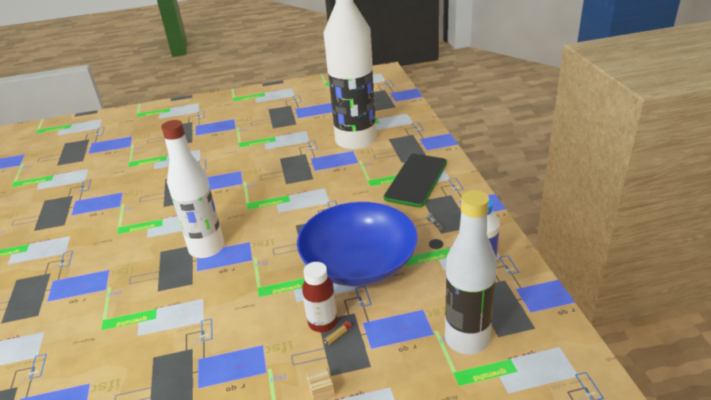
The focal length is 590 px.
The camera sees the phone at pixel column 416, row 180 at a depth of 1096 millimeters.
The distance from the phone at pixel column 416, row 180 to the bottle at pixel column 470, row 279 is 418 millimeters.
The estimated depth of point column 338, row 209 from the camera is 980 millimeters.
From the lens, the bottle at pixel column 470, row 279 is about 699 millimeters away.
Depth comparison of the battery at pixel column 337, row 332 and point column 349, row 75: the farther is point column 349, row 75.
